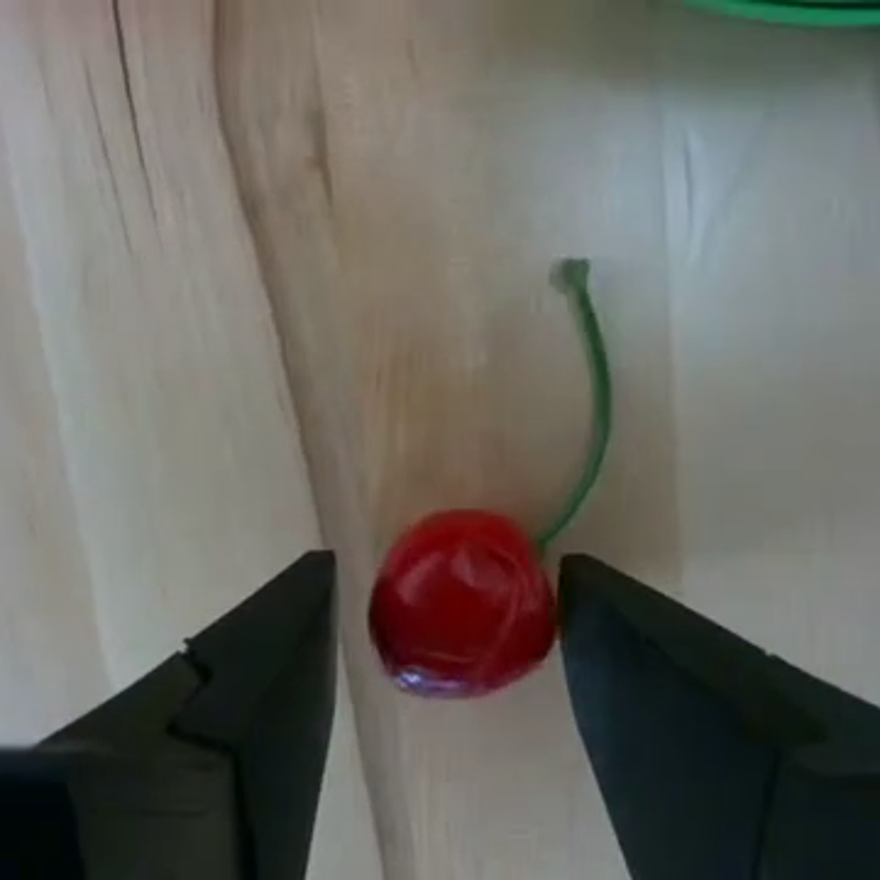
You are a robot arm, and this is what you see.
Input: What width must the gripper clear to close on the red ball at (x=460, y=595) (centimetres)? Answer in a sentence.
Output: The true width of the red ball at (x=460, y=595) is 2.4 cm.
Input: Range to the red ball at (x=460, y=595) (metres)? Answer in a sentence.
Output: The red ball at (x=460, y=595) is at a depth of 0.100 m.
